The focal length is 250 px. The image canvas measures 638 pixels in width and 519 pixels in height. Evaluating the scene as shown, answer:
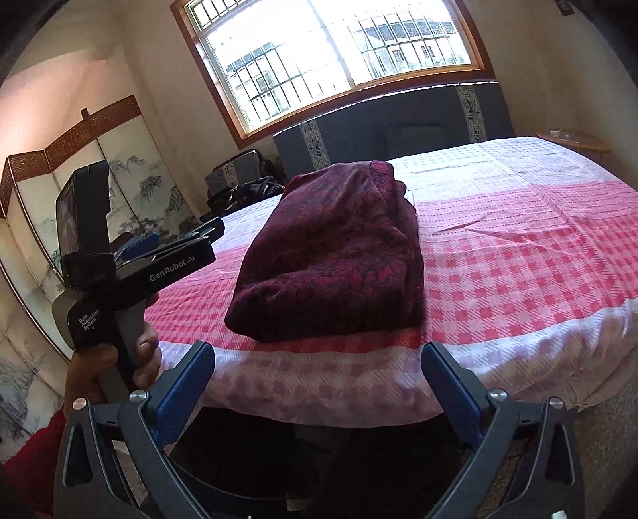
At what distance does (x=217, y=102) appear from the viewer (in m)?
1.533

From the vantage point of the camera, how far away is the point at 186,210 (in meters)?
2.040

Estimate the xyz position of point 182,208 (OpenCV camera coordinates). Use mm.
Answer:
(-1268, -586, 2003)

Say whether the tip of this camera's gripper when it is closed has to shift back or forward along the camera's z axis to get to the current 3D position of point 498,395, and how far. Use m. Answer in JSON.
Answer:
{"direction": "back", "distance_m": 0.070}

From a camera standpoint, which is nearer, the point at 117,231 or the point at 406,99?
the point at 406,99

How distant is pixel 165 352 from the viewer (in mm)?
363

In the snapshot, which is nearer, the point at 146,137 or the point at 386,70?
the point at 386,70

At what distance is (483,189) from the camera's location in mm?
369

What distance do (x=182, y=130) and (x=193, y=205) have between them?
75.4 cm

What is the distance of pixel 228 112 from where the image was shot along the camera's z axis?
159.1cm

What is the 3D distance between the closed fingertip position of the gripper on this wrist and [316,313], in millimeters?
104

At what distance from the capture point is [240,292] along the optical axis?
11.79 inches

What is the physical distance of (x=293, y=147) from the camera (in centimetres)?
152.8

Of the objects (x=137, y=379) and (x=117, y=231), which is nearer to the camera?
(x=137, y=379)

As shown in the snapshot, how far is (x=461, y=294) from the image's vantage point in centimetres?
22.3

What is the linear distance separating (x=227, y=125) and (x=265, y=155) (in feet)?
1.429

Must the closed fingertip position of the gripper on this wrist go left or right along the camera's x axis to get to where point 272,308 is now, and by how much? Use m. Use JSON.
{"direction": "left", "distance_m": 0.048}

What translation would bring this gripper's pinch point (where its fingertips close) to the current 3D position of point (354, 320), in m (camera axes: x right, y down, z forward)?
(0.032, 0.008, 0.087)

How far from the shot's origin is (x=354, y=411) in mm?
190

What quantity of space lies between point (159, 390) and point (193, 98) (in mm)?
2317

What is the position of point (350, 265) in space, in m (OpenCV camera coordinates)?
(0.032, -0.005, 0.239)

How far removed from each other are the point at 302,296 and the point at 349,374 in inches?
3.40

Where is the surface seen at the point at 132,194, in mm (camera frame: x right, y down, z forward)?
(-1591, -652, 1588)

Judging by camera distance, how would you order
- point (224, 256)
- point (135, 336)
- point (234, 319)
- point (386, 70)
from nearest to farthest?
point (135, 336), point (234, 319), point (224, 256), point (386, 70)

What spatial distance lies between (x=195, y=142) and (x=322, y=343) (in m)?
2.268

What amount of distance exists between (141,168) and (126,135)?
376mm

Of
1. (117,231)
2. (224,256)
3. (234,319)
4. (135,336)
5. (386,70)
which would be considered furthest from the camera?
(117,231)
